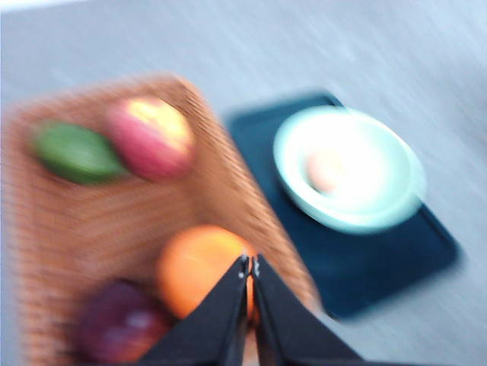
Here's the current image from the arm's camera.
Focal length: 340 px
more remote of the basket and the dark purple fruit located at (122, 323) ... The basket
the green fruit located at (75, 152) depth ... 32.2 centimeters
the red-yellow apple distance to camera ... 31.9 centimeters
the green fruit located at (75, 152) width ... 5.4 centimeters
